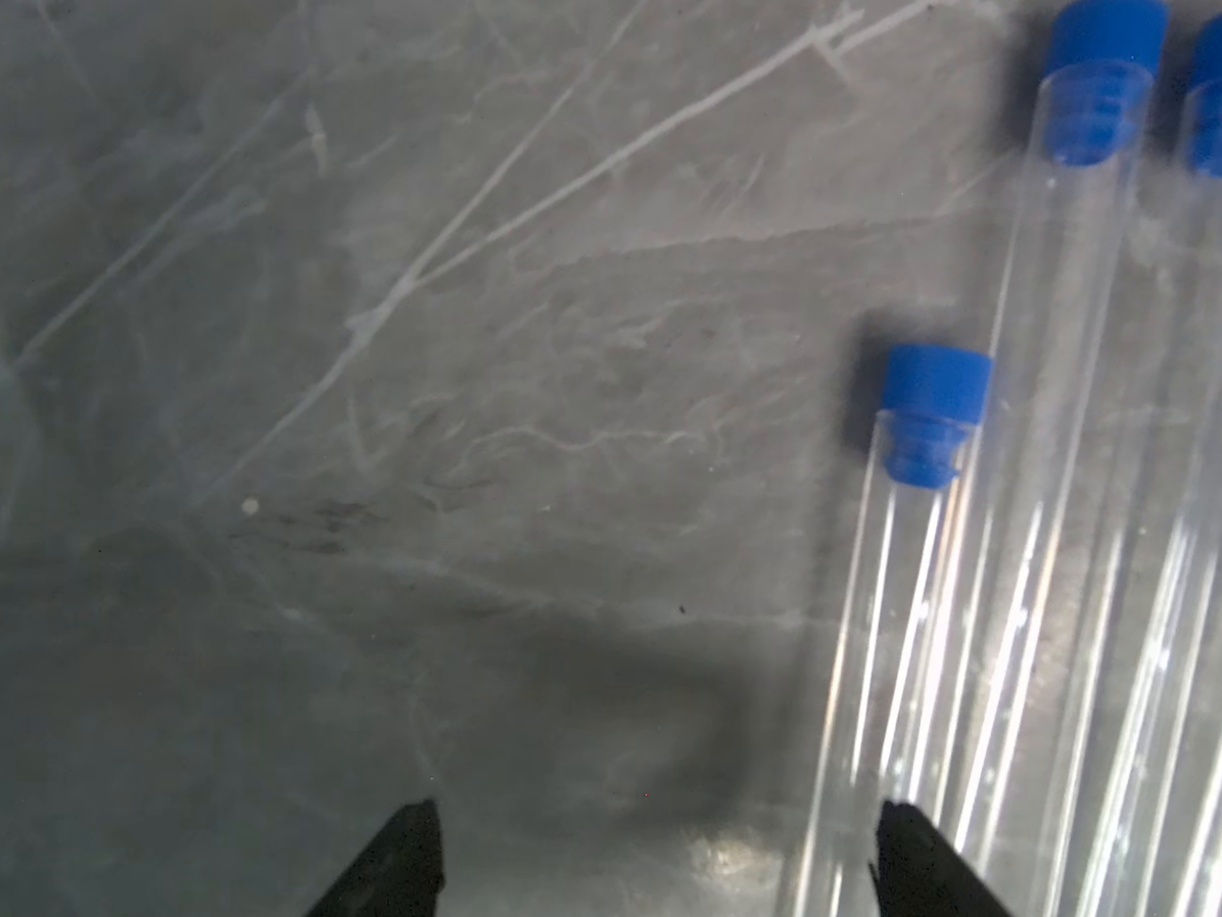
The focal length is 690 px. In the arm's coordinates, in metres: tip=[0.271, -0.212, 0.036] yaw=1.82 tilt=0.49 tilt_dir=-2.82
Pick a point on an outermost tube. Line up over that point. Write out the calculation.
Outermost tube: at (887, 641)
Where the gripper would land: (677, 762)
Offset right in the image ≈ 0.036 m
Offset up in the image ≈ 0.020 m
Image right, in the arm's axes = (cos(yaw), sin(yaw)) = (cos(1.82), sin(1.82)) = (-0.247, 0.969)
Image up, in the arm's axes = (-sin(yaw), cos(yaw)) = (-0.969, -0.247)
Move = offset right × image right + offset up × image up = 0.036 × (-0.247, 0.969) + 0.020 × (-0.969, -0.247) = (-0.028, 0.030) m
Target = tip + move = (0.271, -0.212) + (-0.028, 0.030) = (0.243, -0.182) m
Distance to move = √((-0.028)² + 0.030²) = 0.041 m
Lined up before moving (within 0.02 m)? 0.041 ≥ 0.02, so no
